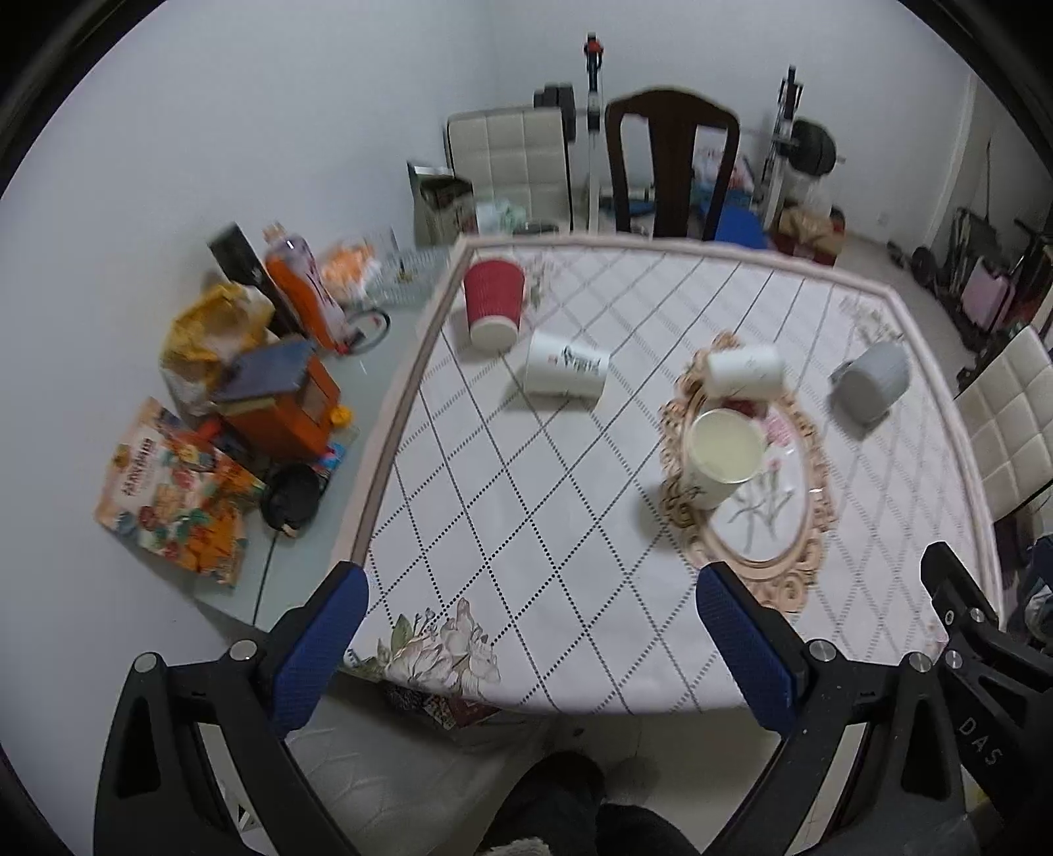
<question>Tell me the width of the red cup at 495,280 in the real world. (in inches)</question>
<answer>2.9in</answer>
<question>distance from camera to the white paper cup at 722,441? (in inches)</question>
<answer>13.2in</answer>
